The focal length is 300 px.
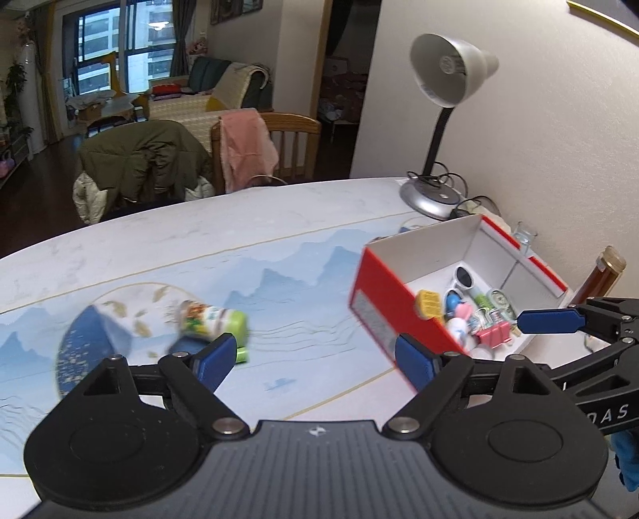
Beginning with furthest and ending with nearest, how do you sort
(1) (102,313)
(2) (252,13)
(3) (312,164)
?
(2) (252,13) > (3) (312,164) > (1) (102,313)

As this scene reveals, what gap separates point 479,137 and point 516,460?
912 mm

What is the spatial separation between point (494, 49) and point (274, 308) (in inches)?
34.61

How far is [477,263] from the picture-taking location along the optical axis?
502 mm

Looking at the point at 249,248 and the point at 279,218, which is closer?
the point at 249,248

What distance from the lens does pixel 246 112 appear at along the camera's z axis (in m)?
1.000

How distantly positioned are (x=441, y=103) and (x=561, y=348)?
1.628 ft

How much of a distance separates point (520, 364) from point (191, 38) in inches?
193.59

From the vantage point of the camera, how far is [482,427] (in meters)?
0.053

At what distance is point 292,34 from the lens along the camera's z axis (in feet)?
5.096

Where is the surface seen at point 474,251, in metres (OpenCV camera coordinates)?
(0.295, -0.028, 0.504)

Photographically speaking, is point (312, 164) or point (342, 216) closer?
point (342, 216)

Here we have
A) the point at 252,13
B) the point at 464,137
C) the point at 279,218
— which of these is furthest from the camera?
the point at 252,13

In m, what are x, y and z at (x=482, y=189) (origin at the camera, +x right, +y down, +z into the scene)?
(0.493, -0.230, 0.772)

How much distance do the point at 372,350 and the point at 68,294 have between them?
47.2 cm

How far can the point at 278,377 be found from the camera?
1.075ft

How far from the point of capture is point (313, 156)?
1206mm

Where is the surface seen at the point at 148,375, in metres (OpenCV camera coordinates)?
(-0.057, 0.037, 0.085)

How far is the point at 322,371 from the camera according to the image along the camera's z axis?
0.340 metres

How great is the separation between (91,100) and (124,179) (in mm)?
2197

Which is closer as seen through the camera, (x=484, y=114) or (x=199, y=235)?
(x=199, y=235)

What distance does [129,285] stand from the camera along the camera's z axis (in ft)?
1.291

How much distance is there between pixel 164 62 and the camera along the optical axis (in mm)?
3256
